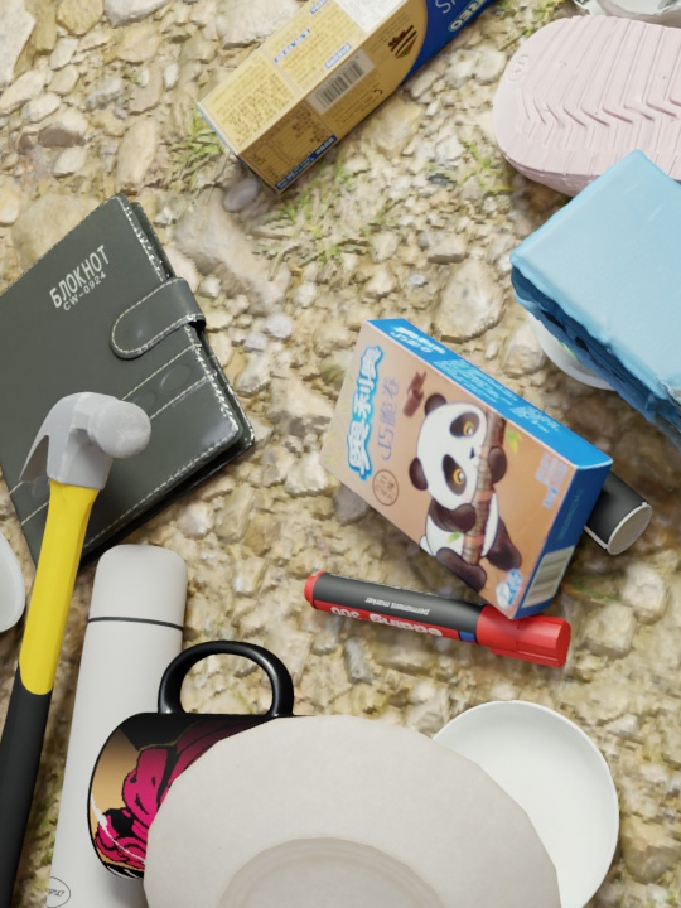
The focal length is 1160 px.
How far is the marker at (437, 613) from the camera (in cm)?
58.9
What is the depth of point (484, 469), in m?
0.56
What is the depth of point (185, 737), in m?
0.53
